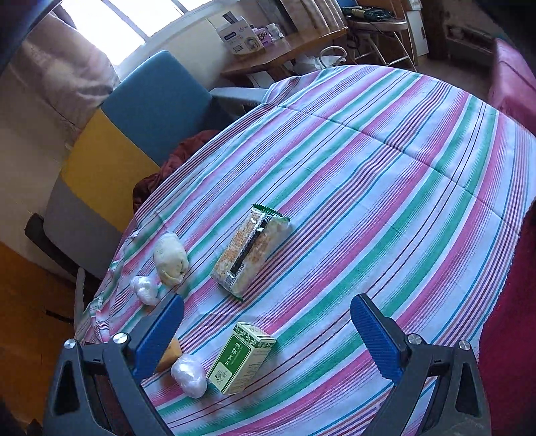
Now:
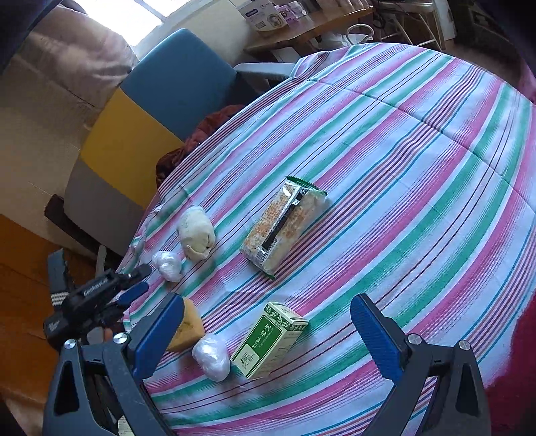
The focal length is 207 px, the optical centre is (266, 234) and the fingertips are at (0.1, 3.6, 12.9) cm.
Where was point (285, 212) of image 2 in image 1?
[251, 239]
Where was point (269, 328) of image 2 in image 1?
[239, 346]
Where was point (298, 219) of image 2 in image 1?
[262, 245]
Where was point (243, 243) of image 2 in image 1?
[213, 268]
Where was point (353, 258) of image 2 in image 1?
[316, 279]
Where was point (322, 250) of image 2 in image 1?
[286, 273]
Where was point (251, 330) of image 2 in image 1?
[222, 349]
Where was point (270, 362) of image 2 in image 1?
[242, 377]
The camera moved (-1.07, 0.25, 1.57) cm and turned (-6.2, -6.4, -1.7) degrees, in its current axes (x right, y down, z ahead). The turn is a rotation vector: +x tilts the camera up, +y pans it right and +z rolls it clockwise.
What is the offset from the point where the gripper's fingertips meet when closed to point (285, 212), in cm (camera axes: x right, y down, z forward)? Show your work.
In image 1: (251, 239)
Lens distortion: small
Corrected for the turn = (251, 239) rotated by (6.2, 6.4, 1.7) degrees = (274, 216)
Shift in x = 274 - 285 = -11 px
Pixels from centre = 274 - 266 = 8 px
Depth = (focal length · move right - pixels from centre · move ahead) / shift = (207 · (-1.07) - 8 · 1.57) / (-11) = (-221.49 - 12.56) / (-11) = -234.05 / (-11) = 21.3 cm
Right of the camera = (x - centre x) · depth / focal length = (285 - 266) · 21.3 / 207 = 2.0 cm
Down from the camera = (y - centre y) · depth / focal length = (212 - 234) · 21.3 / 207 = -2.3 cm
Offset = (right, down, depth) - fingertips = (2.0, -2.3, 21.3) - (0.1, 3.6, 12.9) = (1.9, -5.9, 8.4) cm
Between the fingers? no
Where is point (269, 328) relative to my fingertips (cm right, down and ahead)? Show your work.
In image 1: (239, 346)
Lens distortion: too large to triangulate
Depth ≈ 15.9 cm
Right of the camera ≈ 0.2 cm
Down from the camera ≈ 7.7 cm
Offset = (right, down, depth) - fingertips = (0.2, 7.7, 15.9) - (0.1, 3.6, 12.9) = (0.1, 4.1, 3.0) cm
Between the fingers? no
